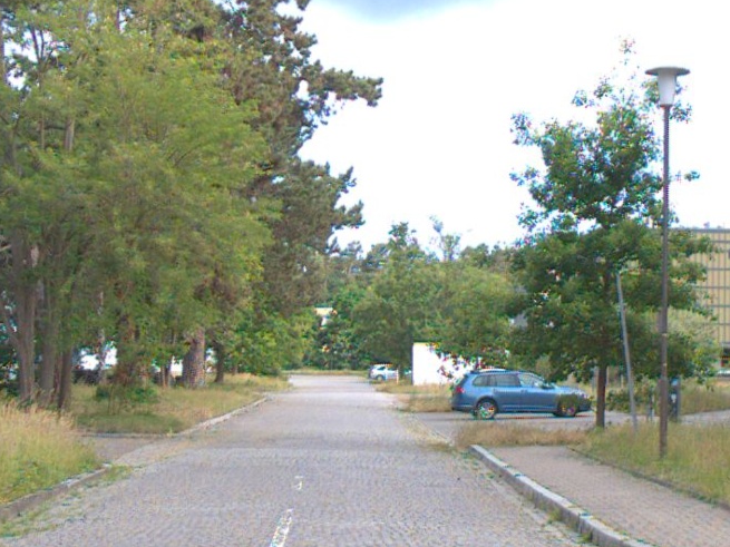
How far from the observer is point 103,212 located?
40248 mm

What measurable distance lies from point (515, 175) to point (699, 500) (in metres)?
18.7

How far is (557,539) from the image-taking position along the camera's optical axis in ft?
57.8

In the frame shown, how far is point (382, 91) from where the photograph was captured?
54652 mm

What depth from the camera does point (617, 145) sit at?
37.1 metres

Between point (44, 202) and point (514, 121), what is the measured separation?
980 centimetres

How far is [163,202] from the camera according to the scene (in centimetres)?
4291

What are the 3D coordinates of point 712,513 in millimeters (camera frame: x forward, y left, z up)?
(18518, -3608, -2364)

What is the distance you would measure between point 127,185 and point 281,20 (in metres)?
17.8

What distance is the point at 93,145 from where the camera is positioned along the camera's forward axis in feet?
130

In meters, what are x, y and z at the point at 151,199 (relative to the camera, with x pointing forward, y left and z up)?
(37.77, 4.48, 1.46)

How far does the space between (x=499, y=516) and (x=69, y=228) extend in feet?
68.7

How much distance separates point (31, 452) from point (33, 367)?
18.5 metres

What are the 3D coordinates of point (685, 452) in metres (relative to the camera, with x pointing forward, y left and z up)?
(24.78, -4.45, -2.37)

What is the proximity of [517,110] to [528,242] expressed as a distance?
2645 millimetres

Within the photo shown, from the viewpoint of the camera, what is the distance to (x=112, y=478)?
2652 centimetres

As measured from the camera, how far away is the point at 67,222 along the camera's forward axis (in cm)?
4155

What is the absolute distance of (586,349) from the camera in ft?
120
